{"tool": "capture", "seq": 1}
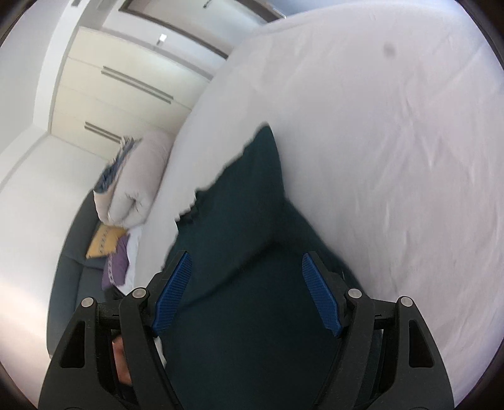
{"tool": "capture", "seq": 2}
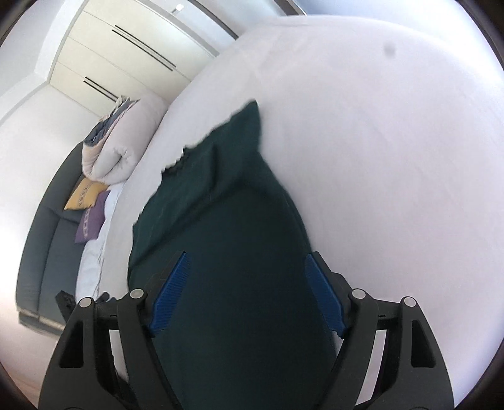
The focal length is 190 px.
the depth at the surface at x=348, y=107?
about 0.22 metres
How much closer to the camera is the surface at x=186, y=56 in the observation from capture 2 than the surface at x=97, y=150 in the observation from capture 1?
0.42 metres
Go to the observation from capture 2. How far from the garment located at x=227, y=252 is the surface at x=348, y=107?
about 0.27 metres
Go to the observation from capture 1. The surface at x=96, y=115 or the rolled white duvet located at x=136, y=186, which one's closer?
the rolled white duvet located at x=136, y=186
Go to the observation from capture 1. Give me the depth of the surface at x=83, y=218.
about 1.65 metres
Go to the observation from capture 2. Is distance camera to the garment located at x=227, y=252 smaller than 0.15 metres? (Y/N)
N
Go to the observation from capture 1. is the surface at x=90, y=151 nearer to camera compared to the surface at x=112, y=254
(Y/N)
N
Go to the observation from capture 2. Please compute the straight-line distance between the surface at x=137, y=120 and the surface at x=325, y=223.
about 1.70 metres
